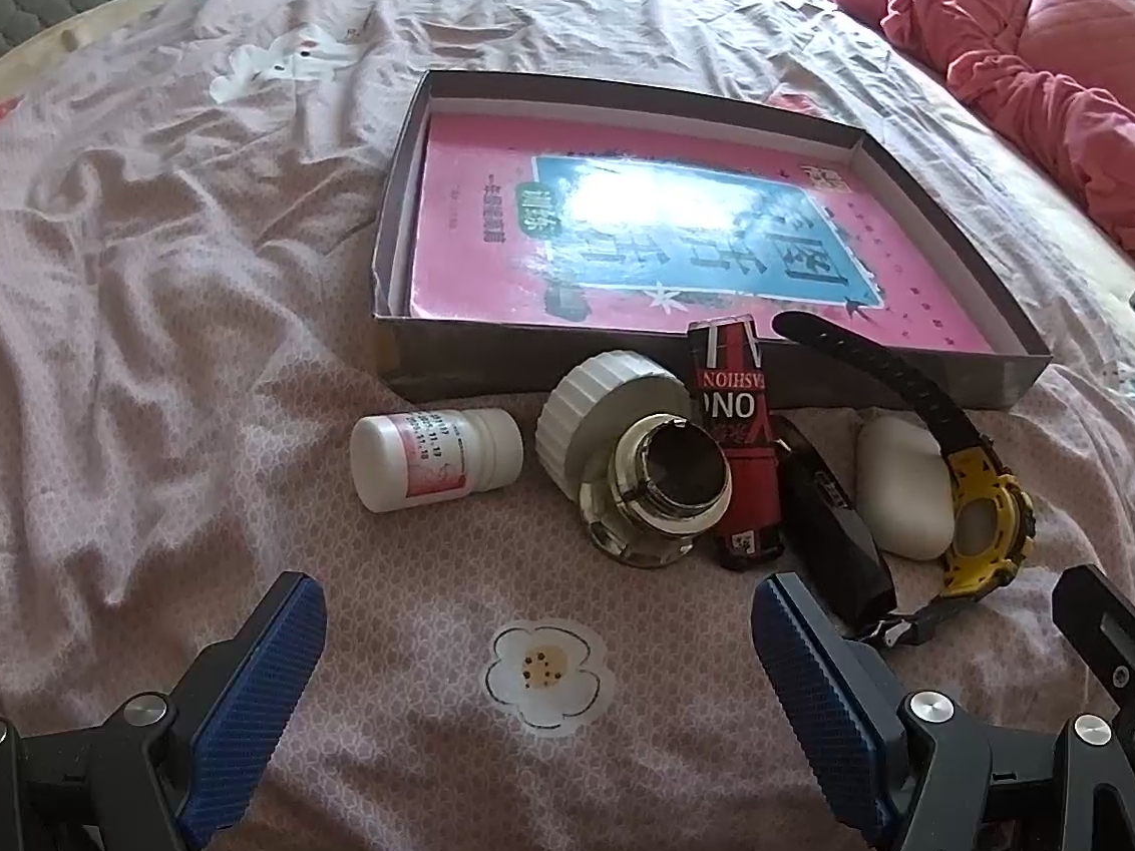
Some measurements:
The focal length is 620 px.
<question>To carry the yellow-black watch over to the red lighter at (741, 448), should the arm head toward the right side of the frame? Answer in JSON.</question>
<answer>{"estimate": "no"}</answer>
<question>From the camera's angle, does the yellow-black watch head right if it's pushed at the white cap at (592, 407)? Answer in JSON.</question>
<answer>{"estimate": "no"}</answer>
<question>Suppose the camera were aimed squarely at the white pill bottle at (435, 458). Which way, left or right, should it pan to center the pink book? Answer in JSON.</question>
<answer>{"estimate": "right"}</answer>
<question>Scanning upward from the bottom edge of the image, which of the black lighter at (836, 528) or the pink book do you hit first? Answer in JSON.</question>
<answer>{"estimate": "the black lighter"}</answer>
<question>From the camera's view, which side of the black lighter at (836, 528) should I push, right or left, to slide it toward the white pill bottle at (435, 458)? Answer in JSON.</question>
<answer>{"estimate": "right"}</answer>
<question>If this image were projected onto a thin translucent screen, which side of the pink book would the black lighter at (836, 528) seem to be on, right or left, to someone standing beside the projector? Answer in JSON.</question>
<answer>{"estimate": "right"}</answer>
